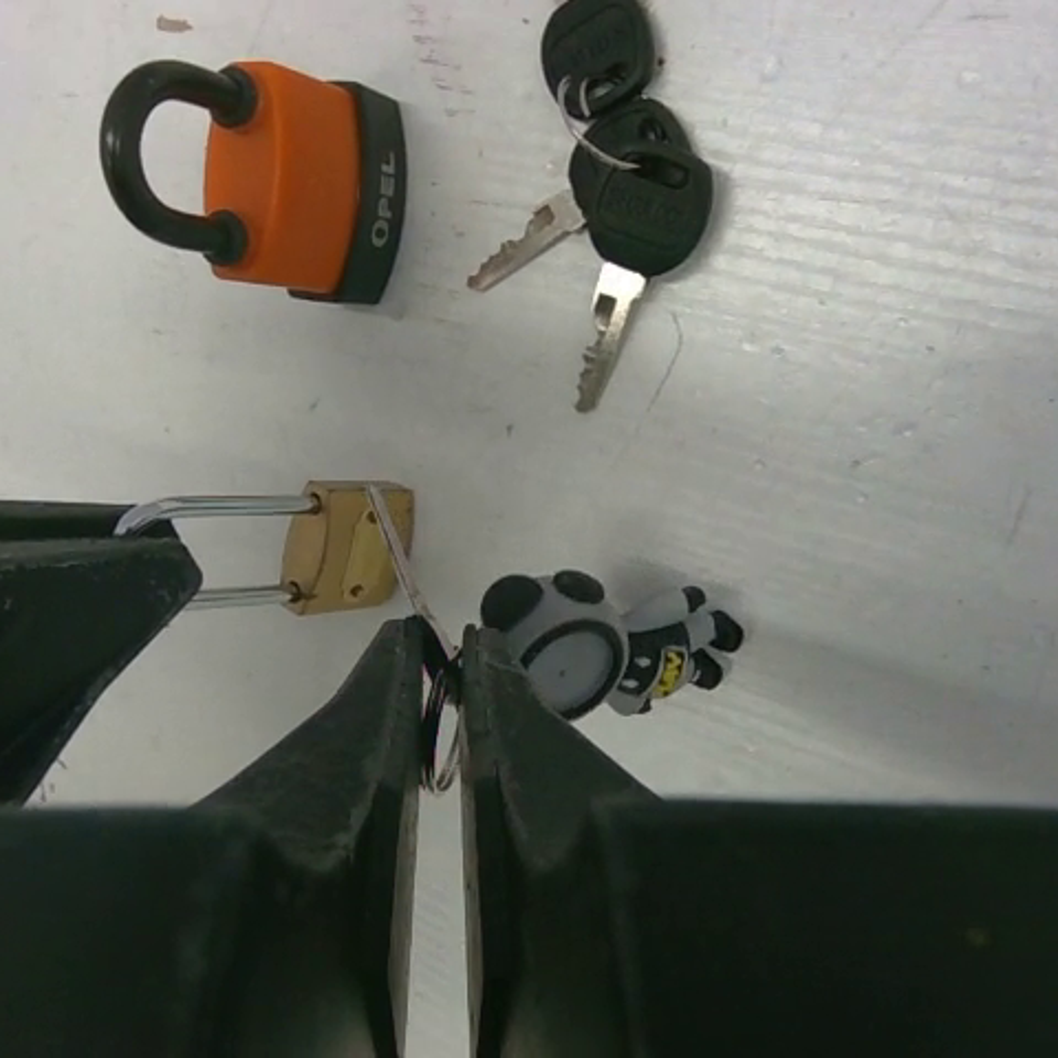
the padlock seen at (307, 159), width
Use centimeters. Something like 4.1 cm.
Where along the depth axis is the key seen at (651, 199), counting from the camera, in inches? 7.0 in from the camera.
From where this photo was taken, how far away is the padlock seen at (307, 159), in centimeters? That's 18.8 cm.
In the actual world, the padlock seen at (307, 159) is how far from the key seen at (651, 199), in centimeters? My estimate is 6.7 cm.
